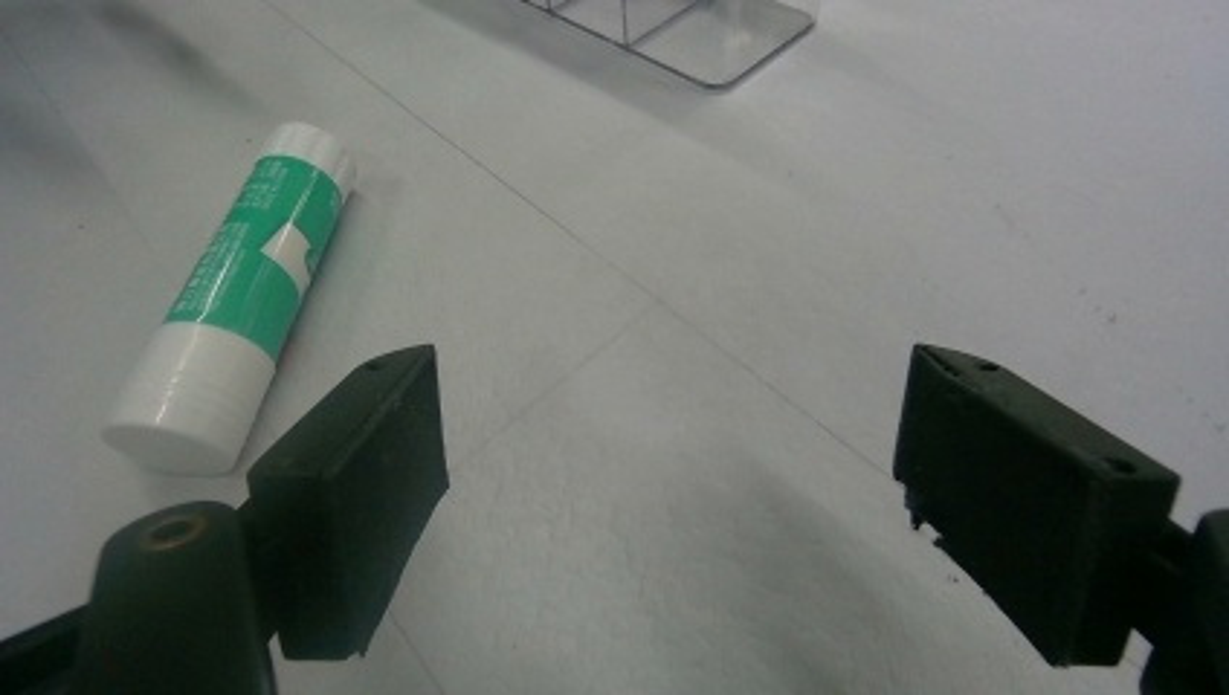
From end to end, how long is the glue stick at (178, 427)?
98 mm
